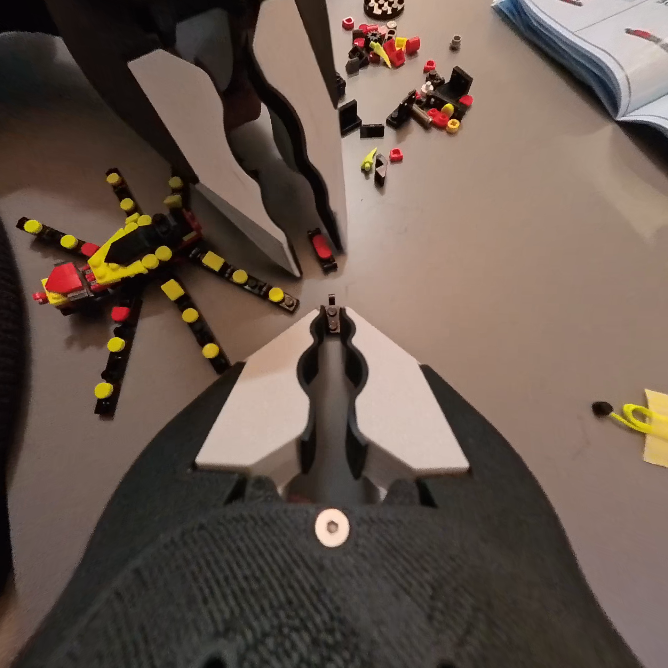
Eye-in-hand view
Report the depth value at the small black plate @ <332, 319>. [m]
around 0.153 m
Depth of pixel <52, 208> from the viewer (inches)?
around 7.3 in
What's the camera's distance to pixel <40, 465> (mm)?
around 143 mm
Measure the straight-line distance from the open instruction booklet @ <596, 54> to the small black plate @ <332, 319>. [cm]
around 23.9 cm
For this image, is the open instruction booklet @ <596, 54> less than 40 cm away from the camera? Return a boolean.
true
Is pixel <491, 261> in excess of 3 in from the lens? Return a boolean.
true
